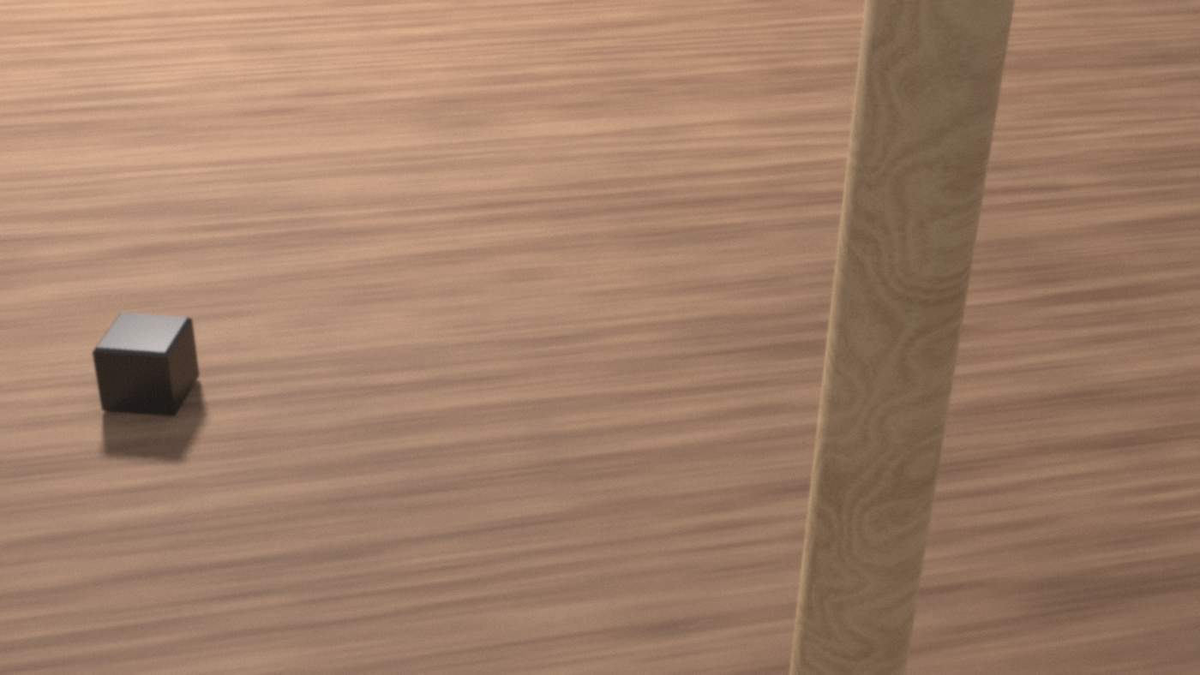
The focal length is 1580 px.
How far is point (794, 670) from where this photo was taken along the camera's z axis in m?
0.325

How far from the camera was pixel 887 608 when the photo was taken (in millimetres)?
305

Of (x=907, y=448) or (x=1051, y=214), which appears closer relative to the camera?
(x=907, y=448)

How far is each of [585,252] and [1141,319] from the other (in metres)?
0.234

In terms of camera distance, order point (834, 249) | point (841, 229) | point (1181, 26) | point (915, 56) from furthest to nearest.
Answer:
1. point (1181, 26)
2. point (834, 249)
3. point (841, 229)
4. point (915, 56)

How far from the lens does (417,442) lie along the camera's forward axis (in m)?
0.562

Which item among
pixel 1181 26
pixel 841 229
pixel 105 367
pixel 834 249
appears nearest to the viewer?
pixel 841 229

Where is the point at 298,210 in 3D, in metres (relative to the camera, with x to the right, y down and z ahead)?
(-0.137, -0.058, 0.718)

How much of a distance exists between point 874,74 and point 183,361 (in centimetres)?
37.8

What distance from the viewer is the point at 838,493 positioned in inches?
11.60

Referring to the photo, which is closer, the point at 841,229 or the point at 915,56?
the point at 915,56

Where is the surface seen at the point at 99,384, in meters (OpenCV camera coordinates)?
(-0.179, 0.017, 0.567)

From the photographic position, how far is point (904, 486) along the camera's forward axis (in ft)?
0.953

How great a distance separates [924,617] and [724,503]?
8.1 centimetres

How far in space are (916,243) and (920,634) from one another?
24.5cm

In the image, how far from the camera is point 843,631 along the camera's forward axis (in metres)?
0.309

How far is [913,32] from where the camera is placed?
0.247 m

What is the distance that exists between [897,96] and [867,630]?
0.360 feet

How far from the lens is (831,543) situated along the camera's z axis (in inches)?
11.85

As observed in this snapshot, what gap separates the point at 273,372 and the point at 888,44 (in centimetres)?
39.3

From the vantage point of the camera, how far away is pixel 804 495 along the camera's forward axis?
540 mm

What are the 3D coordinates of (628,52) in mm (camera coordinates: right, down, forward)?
(16, -162, 900)
